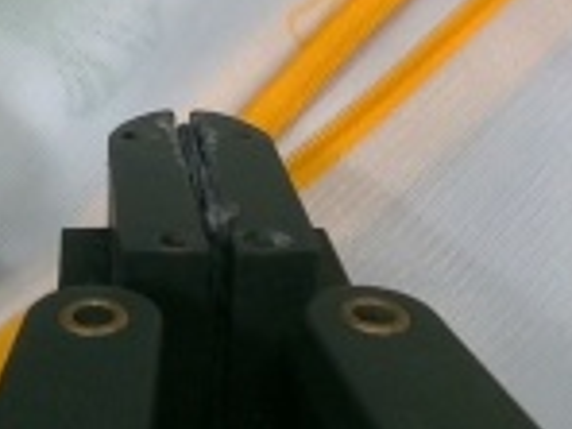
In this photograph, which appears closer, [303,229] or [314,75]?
[303,229]

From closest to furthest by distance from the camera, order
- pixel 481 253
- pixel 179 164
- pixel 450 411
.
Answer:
pixel 450 411, pixel 179 164, pixel 481 253

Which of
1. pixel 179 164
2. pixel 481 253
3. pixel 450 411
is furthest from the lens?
pixel 481 253

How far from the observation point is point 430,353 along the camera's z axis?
2.66 inches

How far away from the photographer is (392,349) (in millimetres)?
67

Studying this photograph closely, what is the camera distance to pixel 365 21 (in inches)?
5.08

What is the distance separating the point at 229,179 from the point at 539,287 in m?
0.049

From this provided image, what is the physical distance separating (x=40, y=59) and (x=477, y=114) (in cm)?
6.6

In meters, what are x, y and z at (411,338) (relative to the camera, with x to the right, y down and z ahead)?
(0.009, 0.010, 0.069)

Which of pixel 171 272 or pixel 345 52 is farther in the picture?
pixel 345 52

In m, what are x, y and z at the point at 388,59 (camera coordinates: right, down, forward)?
(0.014, -0.023, 0.127)

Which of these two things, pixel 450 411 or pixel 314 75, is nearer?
pixel 450 411

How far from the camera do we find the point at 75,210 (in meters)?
0.119

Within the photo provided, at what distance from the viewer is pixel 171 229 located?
0.250 ft

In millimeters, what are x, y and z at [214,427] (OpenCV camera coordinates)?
(-7, 20, 81)

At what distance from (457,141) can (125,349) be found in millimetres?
70

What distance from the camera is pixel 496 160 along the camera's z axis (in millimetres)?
120

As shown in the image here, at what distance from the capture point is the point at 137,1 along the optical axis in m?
0.133

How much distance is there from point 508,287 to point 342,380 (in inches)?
2.17

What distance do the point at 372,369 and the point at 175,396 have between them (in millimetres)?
22

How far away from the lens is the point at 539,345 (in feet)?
0.363

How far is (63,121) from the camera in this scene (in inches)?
4.95
